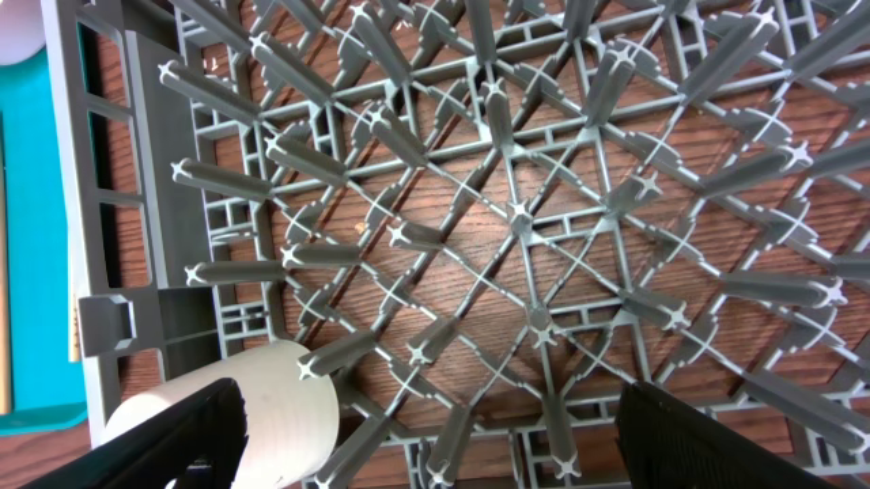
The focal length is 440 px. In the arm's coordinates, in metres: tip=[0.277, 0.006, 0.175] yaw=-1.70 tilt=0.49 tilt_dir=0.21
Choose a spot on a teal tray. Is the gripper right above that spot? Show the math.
Teal tray: at (49, 406)
Spot straight below the gripper: (485, 308)
Error right in the image: about -0.334 m
Error up in the image: about -0.084 m
Image right, in the arm's axes = (cos(yaw), sin(yaw)) = (cos(-1.70), sin(-1.70)) = (-0.129, -0.992)
Image up, in the arm's axes = (-sin(yaw), cos(yaw)) = (0.992, -0.129)
Move = error right * image right + error up * image up = -0.334 * (-0.129, -0.992) + (-0.084) * (0.992, -0.129) = (-0.040, 0.342) m
Target = tip + move = (0.277, 0.006) + (-0.040, 0.342) = (0.237, 0.348) m
Distance to move = sqrt((-0.040)^2 + 0.342^2) = 0.344 m
Lined up (within 0.02 m)? 0.344 >= 0.02, so no
